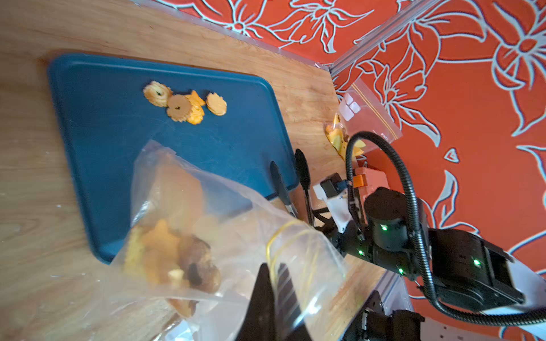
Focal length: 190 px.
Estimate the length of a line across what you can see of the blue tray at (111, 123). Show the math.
True span ≈ 39.0 cm
Edges: (68, 164), (279, 107)
Span in the image = sqrt((279 - 68)^2 + (164 - 107)^2) = 219 px
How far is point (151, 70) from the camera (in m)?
0.317
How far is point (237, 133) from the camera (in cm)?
39.7
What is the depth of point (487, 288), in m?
0.215
